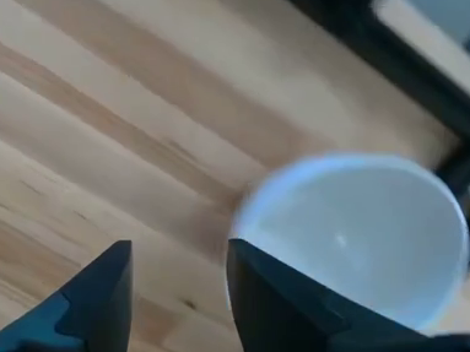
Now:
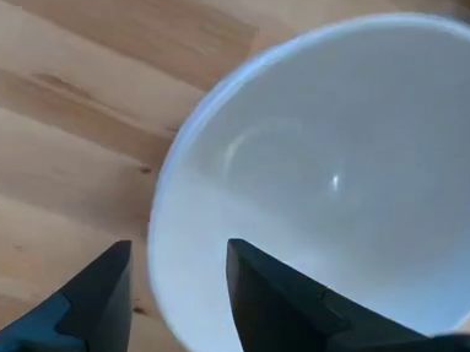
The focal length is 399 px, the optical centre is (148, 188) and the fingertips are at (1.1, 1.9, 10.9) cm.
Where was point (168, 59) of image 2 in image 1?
[247, 144]
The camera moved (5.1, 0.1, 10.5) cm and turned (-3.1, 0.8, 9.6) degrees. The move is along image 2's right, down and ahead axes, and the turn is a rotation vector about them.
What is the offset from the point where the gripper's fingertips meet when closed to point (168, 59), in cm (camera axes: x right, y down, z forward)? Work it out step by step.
In image 1: (247, 144)
Lens distortion: small
Corrected for the turn = (247, 144) rotated by (3.1, -0.8, -9.6) degrees = (231, 107)
Parallax in x = 231 − 168 = 63 px
Pixels from centre = 231 − 148 = 83 px
Depth = (focal length × move right − pixels from centre × move ahead) / parallax = (399 × 5.1 − 83 × 10.5) / 63 = (2034.9 − 871.5) / 63 = 1163.4 / 63 = 18.5 cm
Right of the camera = (x − centre x) × depth / focal length = (168 − 148) × 18.5 / 399 = 0.9 cm
Down from the camera = (y − centre y) × depth / focal length = (59 − 188) × 18.5 / 399 = -6.0 cm
Offset = (right, down, depth) − fingertips = (0.9, -6.0, 18.5) − (1.1, 1.9, 10.9) = (-0.2, -7.9, 7.6) cm
Would closing now pinch that exact spot? no
